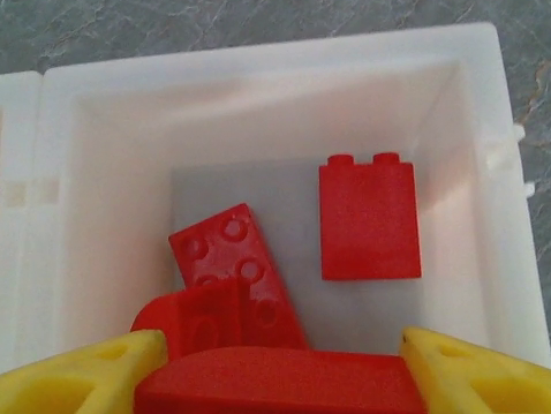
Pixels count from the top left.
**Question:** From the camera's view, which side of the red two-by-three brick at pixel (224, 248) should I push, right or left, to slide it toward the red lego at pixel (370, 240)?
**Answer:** left

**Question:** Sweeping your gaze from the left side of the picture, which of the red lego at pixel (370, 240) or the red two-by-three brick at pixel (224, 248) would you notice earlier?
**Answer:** the red two-by-three brick

